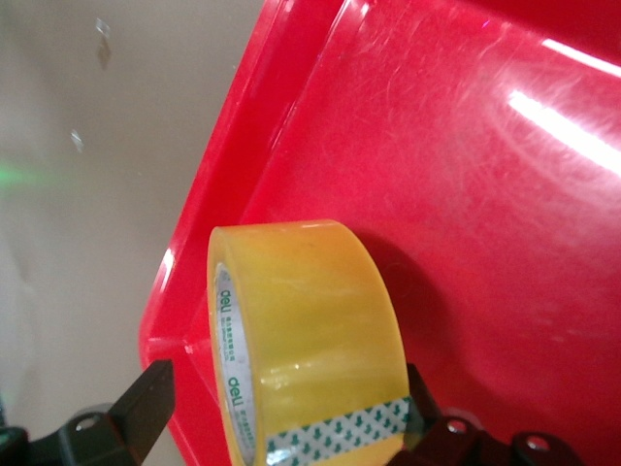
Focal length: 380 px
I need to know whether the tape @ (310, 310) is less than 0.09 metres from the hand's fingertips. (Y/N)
Y
